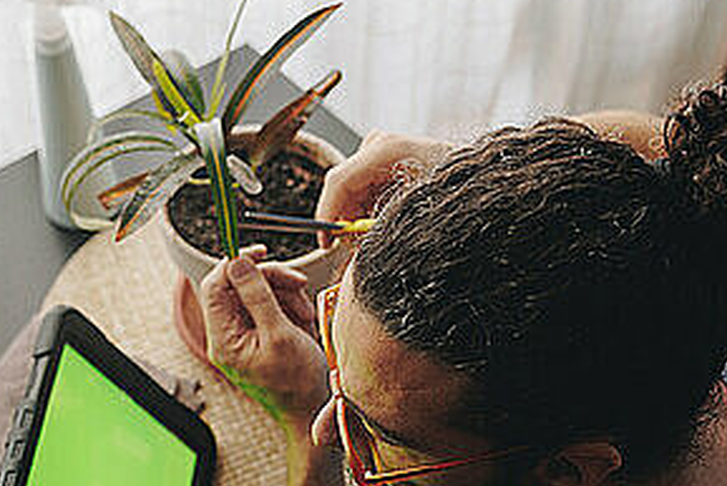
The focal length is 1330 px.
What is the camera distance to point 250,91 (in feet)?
3.97

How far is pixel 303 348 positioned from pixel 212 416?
0.65 feet

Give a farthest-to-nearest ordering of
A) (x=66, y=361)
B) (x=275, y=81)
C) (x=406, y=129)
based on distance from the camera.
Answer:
(x=406, y=129) > (x=275, y=81) > (x=66, y=361)

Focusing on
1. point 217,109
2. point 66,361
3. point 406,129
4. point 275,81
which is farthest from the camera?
point 406,129

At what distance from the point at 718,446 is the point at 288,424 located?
344mm

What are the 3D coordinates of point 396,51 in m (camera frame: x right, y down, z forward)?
(0.05, -0.28, 1.96)

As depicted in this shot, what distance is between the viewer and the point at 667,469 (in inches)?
35.4

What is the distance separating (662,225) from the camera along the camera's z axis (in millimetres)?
822

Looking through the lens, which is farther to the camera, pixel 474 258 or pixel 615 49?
pixel 615 49

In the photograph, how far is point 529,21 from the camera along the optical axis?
2122mm

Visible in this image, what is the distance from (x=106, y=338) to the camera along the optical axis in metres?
1.20

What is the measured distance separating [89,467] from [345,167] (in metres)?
0.34

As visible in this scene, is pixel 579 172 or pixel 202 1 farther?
pixel 202 1

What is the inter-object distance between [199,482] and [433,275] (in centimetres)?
43

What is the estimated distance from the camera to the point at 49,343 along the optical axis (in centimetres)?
103

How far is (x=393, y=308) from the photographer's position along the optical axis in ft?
2.77

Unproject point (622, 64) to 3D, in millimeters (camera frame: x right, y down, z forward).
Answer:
(427, -294, 2236)

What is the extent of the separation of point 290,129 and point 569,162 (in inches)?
16.5

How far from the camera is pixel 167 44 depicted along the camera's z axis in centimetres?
177

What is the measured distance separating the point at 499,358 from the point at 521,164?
124 millimetres

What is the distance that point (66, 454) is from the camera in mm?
1022

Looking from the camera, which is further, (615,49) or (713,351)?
(615,49)

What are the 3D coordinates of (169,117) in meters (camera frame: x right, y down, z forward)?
(-0.17, -0.11, 1.18)
